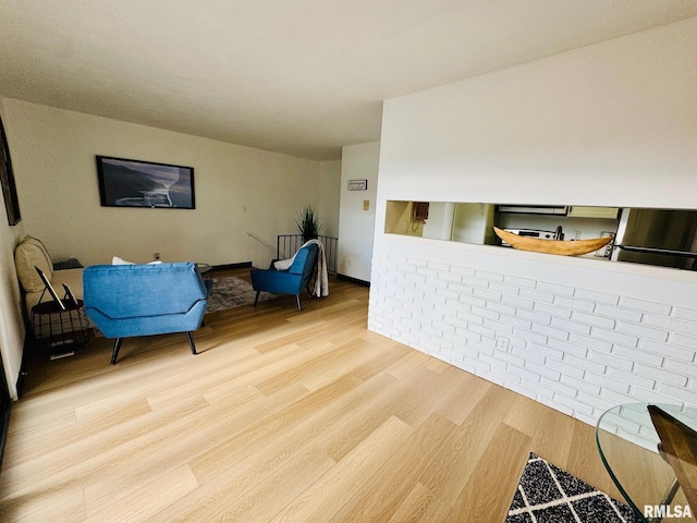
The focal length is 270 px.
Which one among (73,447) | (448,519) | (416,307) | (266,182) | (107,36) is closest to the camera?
(448,519)

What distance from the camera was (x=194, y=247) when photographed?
4977 millimetres

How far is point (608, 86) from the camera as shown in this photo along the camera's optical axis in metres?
1.65

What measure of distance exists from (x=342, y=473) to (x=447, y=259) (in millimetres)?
1783

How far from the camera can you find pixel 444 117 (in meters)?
2.34

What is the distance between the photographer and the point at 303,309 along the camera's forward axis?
12.1 ft

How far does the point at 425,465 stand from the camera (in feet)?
4.87

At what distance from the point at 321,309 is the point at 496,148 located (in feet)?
8.78

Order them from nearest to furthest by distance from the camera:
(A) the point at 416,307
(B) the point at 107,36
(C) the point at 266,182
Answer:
1. (B) the point at 107,36
2. (A) the point at 416,307
3. (C) the point at 266,182

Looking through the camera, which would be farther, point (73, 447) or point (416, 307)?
point (416, 307)

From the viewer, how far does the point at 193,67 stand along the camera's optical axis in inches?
85.6

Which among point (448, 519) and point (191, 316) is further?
point (191, 316)

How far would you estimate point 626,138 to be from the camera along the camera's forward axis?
1624mm

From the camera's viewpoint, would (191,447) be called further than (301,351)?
No

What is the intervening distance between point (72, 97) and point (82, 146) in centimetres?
89

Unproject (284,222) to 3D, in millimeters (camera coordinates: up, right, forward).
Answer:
(882, -1453, 6234)

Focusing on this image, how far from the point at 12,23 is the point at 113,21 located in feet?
2.21

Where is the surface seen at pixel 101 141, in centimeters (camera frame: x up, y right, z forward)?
(169, -346, 383)

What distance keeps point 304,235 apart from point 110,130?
3.29 m

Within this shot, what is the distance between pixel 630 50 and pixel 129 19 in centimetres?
294

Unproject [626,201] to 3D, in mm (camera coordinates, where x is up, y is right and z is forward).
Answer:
(366, 1685, 1655)

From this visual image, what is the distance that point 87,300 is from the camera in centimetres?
205

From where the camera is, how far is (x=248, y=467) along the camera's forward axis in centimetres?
142
